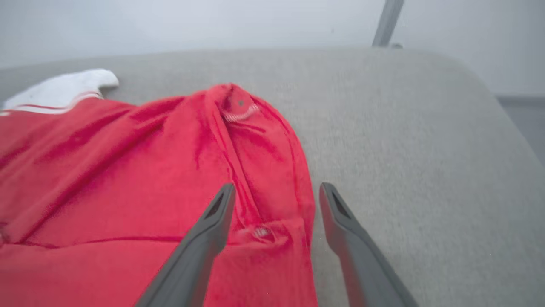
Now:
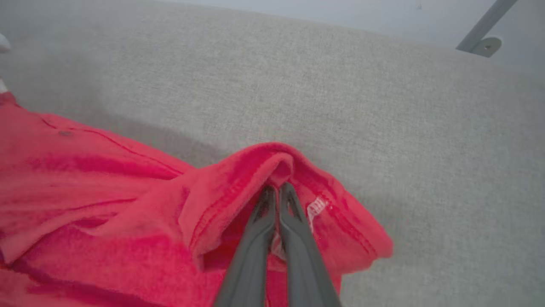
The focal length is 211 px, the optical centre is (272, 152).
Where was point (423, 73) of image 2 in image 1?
[340, 58]
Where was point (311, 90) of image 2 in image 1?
[264, 78]
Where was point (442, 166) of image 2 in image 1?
[366, 104]
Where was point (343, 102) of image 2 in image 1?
[288, 81]
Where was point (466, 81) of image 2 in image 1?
[372, 57]
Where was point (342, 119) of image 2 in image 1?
[289, 90]
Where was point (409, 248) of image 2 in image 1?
[357, 154]
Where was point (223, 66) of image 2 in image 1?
[196, 76]
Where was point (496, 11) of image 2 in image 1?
[389, 21]
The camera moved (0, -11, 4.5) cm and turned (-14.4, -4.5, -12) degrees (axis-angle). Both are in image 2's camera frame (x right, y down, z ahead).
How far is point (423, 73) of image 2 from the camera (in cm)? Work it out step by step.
Match in image 1: (340, 58)
Lens distortion: small
Without the rotation = (340, 58) rotated by (14.4, 4.5, 12) degrees = (399, 3)
Parallax in y = 3 - 73 = -70 px
Pixels from centre = 3 - 152 = -149 px
Depth = (focal length × move down - pixels from centre × move ahead) / parallax = (211 × (-11) - (-149) × 4.5) / (-70) = (-2321 - (-670.5)) / (-70) = -1650.5 / (-70) = 23.6 cm
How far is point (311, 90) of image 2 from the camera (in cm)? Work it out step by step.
Match in image 1: (264, 78)
Lens distortion: small
Without the rotation = (264, 78) rotated by (14.4, 4.5, 12) degrees = (304, 13)
Parallax in y = 13 - 90 = -77 px
Pixels from centre = 13 - 152 = -139 px
Depth = (focal length × move down - pixels from centre × move ahead) / parallax = (211 × (-11) - (-139) × 4.5) / (-77) = (-2321 - (-625.5)) / (-77) = -1695.5 / (-77) = 22.0 cm
